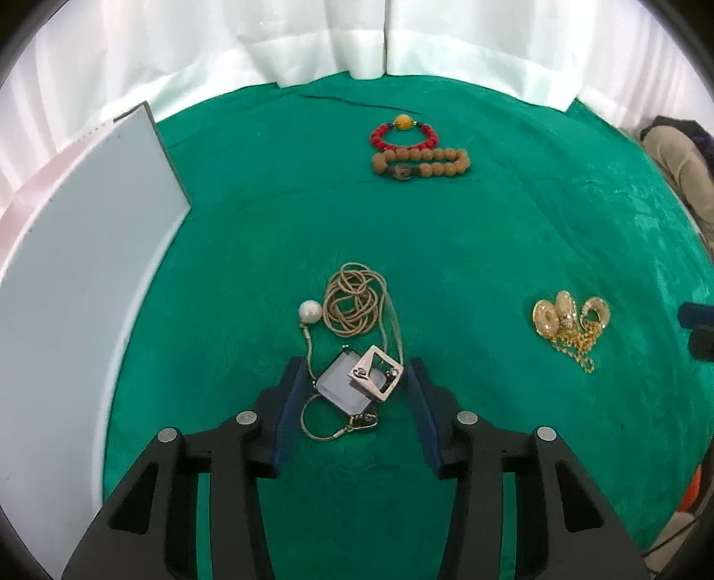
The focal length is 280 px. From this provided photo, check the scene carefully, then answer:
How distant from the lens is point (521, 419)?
11.4cm

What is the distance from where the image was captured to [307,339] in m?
0.139

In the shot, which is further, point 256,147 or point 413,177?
point 256,147

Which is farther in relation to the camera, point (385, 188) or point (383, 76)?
point (383, 76)

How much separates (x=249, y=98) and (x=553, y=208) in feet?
1.369

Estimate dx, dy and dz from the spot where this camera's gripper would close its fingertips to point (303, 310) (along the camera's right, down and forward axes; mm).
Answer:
(-26, -27, 8)

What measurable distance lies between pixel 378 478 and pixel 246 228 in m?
0.174

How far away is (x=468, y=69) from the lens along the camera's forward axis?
355 millimetres

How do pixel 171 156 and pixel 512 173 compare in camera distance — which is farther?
pixel 171 156

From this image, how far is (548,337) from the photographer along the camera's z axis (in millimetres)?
134

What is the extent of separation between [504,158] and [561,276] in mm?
147

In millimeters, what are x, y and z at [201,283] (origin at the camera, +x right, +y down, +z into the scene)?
(-99, -7, 158)

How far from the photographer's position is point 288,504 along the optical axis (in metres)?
0.097

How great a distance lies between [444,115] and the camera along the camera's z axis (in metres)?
0.275

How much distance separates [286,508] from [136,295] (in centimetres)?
15.5

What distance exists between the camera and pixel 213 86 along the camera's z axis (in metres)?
0.322

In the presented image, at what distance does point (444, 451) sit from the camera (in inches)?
2.62

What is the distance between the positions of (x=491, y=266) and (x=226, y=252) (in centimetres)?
17.5

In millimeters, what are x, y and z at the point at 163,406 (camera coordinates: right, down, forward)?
(-108, 63, 118)

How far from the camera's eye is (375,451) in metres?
0.112

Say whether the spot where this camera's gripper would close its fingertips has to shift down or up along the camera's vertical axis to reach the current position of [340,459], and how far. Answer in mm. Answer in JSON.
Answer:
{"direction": "down", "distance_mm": 41}

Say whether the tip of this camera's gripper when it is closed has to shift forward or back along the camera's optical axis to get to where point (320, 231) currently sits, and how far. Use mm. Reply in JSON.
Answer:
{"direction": "forward", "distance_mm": 46}

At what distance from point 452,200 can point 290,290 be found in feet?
0.448

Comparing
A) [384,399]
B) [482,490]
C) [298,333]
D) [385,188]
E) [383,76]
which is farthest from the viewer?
[383,76]

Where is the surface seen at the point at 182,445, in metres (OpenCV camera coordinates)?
(-0.052, 0.046, 0.062)

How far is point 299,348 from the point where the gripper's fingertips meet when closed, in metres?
0.030

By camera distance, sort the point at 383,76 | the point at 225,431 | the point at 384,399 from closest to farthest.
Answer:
the point at 225,431
the point at 384,399
the point at 383,76
